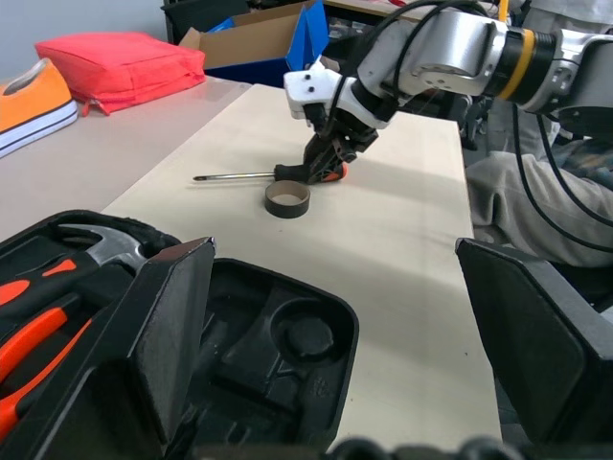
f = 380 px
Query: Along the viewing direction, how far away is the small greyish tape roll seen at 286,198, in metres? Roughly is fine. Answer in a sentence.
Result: The distance between the lens and the small greyish tape roll seen at 286,198 is 0.43m.
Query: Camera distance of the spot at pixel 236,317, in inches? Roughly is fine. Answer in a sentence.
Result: Along the camera's viewing axis, the spot at pixel 236,317 is 11in out.
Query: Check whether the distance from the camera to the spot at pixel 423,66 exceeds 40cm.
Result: no
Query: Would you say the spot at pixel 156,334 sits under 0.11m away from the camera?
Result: yes
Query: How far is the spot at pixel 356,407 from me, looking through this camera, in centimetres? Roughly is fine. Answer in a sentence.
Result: The range from the camera to the spot at pixel 356,407 is 25cm.
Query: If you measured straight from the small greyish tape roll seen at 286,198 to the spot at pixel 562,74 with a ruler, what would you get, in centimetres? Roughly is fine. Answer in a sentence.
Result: The small greyish tape roll seen at 286,198 and the spot at pixel 562,74 are 28cm apart.
